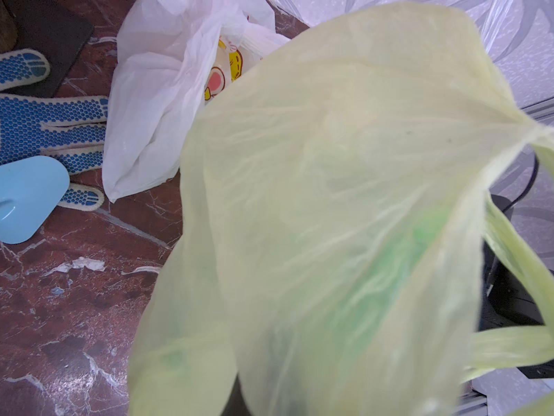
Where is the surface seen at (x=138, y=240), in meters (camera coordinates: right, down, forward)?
(-0.177, 0.039, 0.290)

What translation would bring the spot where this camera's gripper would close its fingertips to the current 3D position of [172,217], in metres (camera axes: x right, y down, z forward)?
(-0.139, -0.037, 0.218)

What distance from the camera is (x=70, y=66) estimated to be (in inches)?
10.59

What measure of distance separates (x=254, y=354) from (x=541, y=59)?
84.9 cm

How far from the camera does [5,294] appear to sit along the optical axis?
0.742 feet

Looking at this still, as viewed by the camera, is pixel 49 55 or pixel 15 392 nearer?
pixel 15 392

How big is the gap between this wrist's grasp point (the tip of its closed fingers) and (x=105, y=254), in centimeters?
26.8

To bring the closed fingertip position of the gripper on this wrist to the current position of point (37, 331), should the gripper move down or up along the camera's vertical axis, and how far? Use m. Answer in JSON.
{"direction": "down", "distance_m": 0.072}

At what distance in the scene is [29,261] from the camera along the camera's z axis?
0.237 metres

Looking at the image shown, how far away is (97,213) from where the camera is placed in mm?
271

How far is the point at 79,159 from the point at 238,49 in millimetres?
210

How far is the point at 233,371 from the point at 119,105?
21.2 cm

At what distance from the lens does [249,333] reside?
8.1cm

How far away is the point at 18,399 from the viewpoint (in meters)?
0.224

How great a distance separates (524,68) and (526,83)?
0.061 meters

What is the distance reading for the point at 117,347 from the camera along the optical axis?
0.883ft

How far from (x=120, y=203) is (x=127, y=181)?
2.98 inches

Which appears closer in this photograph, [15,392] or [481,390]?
[15,392]

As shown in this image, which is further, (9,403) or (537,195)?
(537,195)

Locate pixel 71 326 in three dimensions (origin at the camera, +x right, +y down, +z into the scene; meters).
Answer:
(-0.229, 0.123, 0.250)

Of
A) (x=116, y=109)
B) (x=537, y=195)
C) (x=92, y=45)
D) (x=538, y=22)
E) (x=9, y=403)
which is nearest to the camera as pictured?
(x=116, y=109)

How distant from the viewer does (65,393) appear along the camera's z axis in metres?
0.242

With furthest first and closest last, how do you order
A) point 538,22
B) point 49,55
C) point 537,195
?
point 537,195, point 538,22, point 49,55

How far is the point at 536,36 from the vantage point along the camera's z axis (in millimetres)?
504

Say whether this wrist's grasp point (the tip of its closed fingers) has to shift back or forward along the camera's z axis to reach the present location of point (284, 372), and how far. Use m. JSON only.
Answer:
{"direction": "back", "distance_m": 0.026}

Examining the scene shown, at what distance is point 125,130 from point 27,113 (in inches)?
5.70

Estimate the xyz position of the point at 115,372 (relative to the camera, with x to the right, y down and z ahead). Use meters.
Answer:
(-0.190, 0.180, 0.266)
